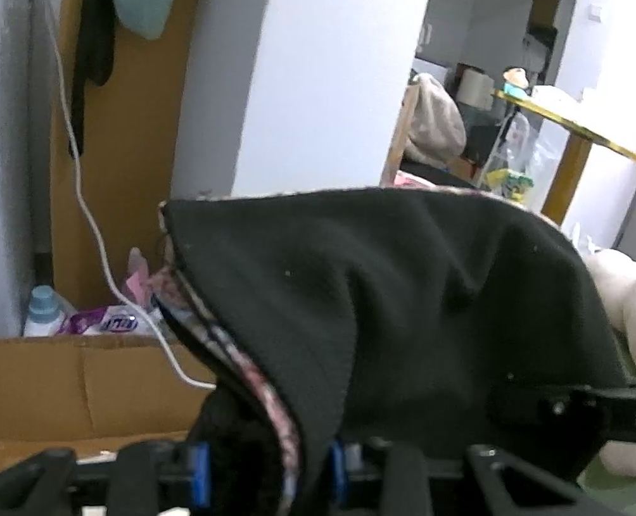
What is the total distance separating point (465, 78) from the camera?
10.287ft

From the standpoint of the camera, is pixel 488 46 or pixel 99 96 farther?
pixel 488 46

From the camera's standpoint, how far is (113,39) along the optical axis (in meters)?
0.715

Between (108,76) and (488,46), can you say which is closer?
(108,76)

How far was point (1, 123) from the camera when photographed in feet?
1.856

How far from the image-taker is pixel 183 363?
0.751 m

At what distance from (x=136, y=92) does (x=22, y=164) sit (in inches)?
10.16

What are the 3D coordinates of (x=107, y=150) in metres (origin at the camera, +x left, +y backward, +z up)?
(0.403, -0.825, 0.219)

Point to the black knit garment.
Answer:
(386, 307)

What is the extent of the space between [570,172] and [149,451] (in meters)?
1.125

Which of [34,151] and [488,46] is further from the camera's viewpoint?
[488,46]

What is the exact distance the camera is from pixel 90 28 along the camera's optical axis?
0.676 metres

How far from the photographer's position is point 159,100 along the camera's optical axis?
2.723 feet

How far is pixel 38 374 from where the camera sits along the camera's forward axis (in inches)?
25.82

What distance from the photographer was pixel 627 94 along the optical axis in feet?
5.785

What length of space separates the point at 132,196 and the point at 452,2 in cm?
313.0

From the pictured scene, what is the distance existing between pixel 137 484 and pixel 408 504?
0.048 meters

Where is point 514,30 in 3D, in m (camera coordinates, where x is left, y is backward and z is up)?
(-1.459, -2.905, 1.684)
